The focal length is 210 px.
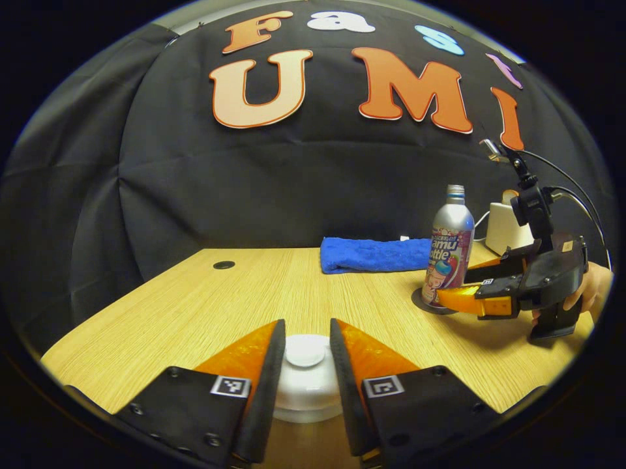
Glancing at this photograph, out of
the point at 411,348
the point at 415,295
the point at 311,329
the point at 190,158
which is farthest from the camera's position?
the point at 190,158

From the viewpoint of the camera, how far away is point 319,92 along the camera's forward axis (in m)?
0.434

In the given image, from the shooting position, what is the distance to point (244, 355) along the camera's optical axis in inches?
3.64

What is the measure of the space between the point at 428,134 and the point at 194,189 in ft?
2.266

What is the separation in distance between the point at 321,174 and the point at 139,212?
577mm

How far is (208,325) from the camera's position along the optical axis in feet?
0.802

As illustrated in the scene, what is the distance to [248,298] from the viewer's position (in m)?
0.335

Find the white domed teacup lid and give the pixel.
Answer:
(305,372)

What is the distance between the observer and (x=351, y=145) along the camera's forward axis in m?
0.489

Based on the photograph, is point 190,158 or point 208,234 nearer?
point 190,158

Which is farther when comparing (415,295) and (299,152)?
(299,152)

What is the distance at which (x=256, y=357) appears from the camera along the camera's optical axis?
91 mm

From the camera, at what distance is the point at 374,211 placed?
0.555 metres

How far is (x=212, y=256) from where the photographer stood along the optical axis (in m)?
0.541

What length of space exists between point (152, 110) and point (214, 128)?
0.275 m

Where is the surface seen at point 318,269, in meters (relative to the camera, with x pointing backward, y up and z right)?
(-0.456, -0.088, 0.013)

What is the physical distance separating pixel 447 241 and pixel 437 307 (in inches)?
4.49

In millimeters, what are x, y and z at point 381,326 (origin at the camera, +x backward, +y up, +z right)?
(-242, -138, 92)
